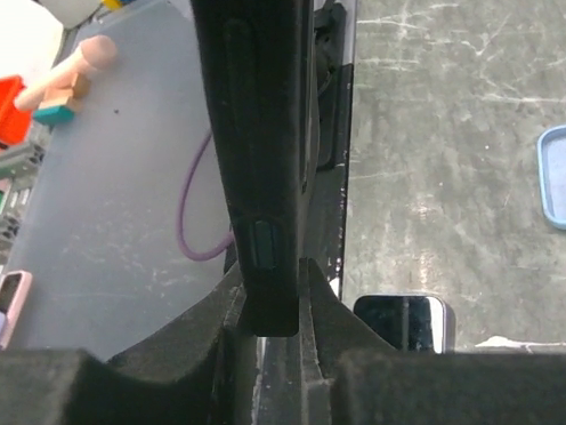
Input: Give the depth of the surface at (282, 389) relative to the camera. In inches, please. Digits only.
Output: 15.0
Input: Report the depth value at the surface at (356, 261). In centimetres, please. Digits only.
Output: 39.5
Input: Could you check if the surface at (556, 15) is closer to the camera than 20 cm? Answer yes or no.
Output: no
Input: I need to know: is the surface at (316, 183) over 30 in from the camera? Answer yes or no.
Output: no
